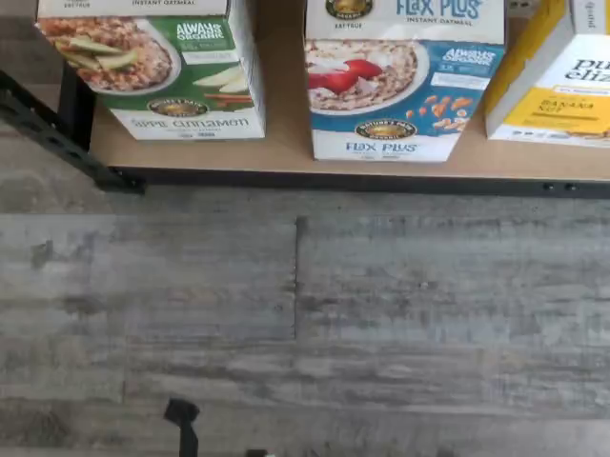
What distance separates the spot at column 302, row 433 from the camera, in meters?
Approximately 0.588 meters.
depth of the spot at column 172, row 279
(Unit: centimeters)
Approximately 62.0 centimeters.
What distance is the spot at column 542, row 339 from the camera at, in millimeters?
Approximately 590 millimeters.
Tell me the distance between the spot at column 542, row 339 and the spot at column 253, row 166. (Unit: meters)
Approximately 0.342 meters.
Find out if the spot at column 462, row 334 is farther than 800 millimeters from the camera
No.
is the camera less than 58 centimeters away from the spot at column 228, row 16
Yes.
